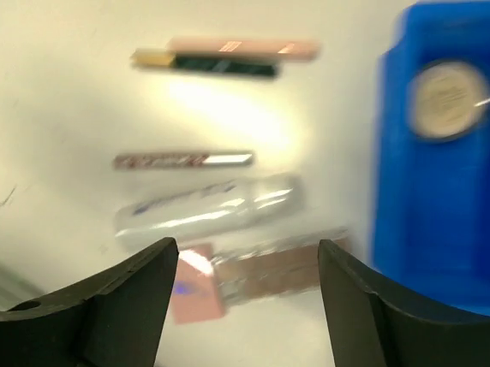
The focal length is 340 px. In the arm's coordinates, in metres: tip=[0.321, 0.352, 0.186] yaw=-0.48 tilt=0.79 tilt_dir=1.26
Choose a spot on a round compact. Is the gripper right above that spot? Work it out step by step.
Round compact: at (452, 98)
Where the gripper would land: (281, 210)
Error right in the picture ≈ 0.127 m
Error up in the picture ≈ 0.087 m
Picture right, in the arm's axes = (cos(yaw), sin(yaw)) = (cos(-0.48), sin(-0.48)) = (0.887, -0.462)
Picture up, in the arm's axes = (-sin(yaw), cos(yaw)) = (0.462, 0.887)
Move = error right × picture right + error up × picture up = 0.127 × (0.887, -0.462) + 0.087 × (0.462, 0.887) = (0.153, 0.018) m
Goal = tip + move = (0.321, 0.352) + (0.153, 0.018) = (0.474, 0.370) m
Length of the move = √(0.153² + 0.018²) = 0.154 m
Lined up (within 0.02 m)? 0.154 ≥ 0.02, so no
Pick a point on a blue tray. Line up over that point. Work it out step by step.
Blue tray: at (451, 234)
Where the gripper would land: (281, 210)
Error right in the picture ≈ 0.143 m
Error up in the picture ≈ -0.021 m
Picture right, in the arm's axes = (cos(yaw), sin(yaw)) = (cos(-0.48), sin(-0.48)) = (0.887, -0.462)
Picture up, in the arm's axes = (-sin(yaw), cos(yaw)) = (0.462, 0.887)
Move = error right × picture right + error up × picture up = 0.143 × (0.887, -0.462) + (-0.021) × (0.462, 0.887) = (0.117, -0.085) m
Goal = tip + move = (0.321, 0.352) + (0.117, -0.085) = (0.438, 0.267) m
Length of the move = √(0.117² + (-0.085)²) = 0.145 m
Lined up already (within 0.02 m)? 0.145 ≥ 0.02, so no
